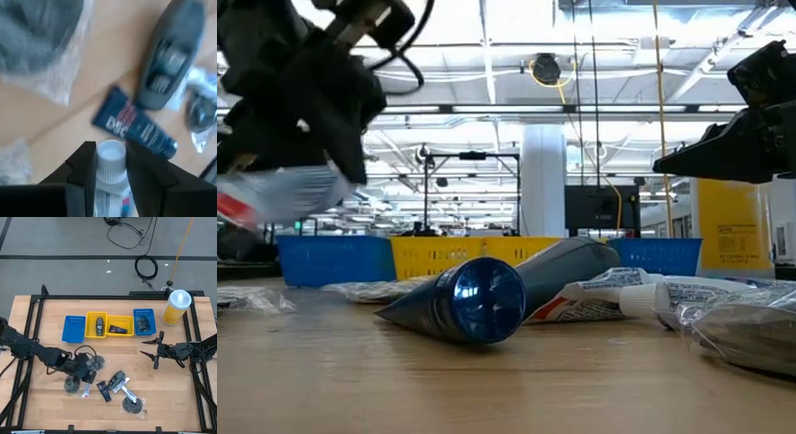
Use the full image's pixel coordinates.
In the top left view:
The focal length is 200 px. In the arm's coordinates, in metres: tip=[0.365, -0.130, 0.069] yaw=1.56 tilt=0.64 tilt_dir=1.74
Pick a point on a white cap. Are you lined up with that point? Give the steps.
White cap: pixel (109, 162)
Going straight down, the gripper lands at: (63, 121)
Offset right in the picture ≈ -0.012 m (as if seen from straight overhead; perspective puts the point's pixel right of the landing spot)
Offset up in the picture ≈ -0.001 m
Picture right, in the arm's axes = (cos(yaw), sin(yaw)) = (cos(1.56), sin(1.56)) = (0.011, 1.000)
Picture up, in the arm's axes = (-sin(yaw), cos(yaw)) = (-1.000, 0.011)
Move = offset right × picture right + offset up × picture up = -0.012 × (0.011, 1.000) + (-0.001) × (-1.000, 0.011) = (0.001, -0.012) m
Goal = tip + move = (0.365, -0.130) + (0.001, -0.012) = (0.366, -0.142) m
Distance to move = √(0.001² + (-0.012)²) = 0.012 m
Lined up (within 0.02 m)? 0.012 < 0.02, so yes
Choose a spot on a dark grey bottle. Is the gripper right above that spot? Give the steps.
Dark grey bottle: pixel (172, 51)
Going straight down, the gripper lands at: (63, 121)
Offset right in the picture ≈ 0.100 m
Offset up in the picture ≈ 0.055 m
Picture right, in the arm's axes = (cos(yaw), sin(yaw)) = (cos(1.56), sin(1.56)) = (0.011, 1.000)
Picture up, in the arm's axes = (-sin(yaw), cos(yaw)) = (-1.000, 0.011)
Move = offset right × picture right + offset up × picture up = 0.100 × (0.011, 1.000) + 0.055 × (-1.000, 0.011) = (-0.054, 0.101) m
Goal = tip + move = (0.365, -0.130) + (-0.054, 0.101) = (0.311, -0.029) m
Distance to move = √((-0.054)² + 0.101²) = 0.115 m
Lined up (within 0.02 m)? 0.115 ≥ 0.02, so no
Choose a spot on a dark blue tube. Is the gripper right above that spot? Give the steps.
Dark blue tube: pixel (135, 123)
Going straight down, the gripper lands at: (63, 121)
Offset right in the picture ≈ 0.071 m
Offset up in the picture ≈ -0.012 m
Picture right, in the arm's axes = (cos(yaw), sin(yaw)) = (cos(1.56), sin(1.56)) = (0.011, 1.000)
Picture up, in the arm's axes = (-sin(yaw), cos(yaw)) = (-1.000, 0.011)
Move = offset right × picture right + offset up × picture up = 0.071 × (0.011, 1.000) + (-0.012) × (-1.000, 0.011) = (0.013, 0.071) m
Goal = tip + move = (0.365, -0.130) + (0.013, 0.071) = (0.378, -0.059) m
Distance to move = √(0.013² + 0.071²) = 0.072 m
Lined up (within 0.02 m)? 0.072 ≥ 0.02, so no
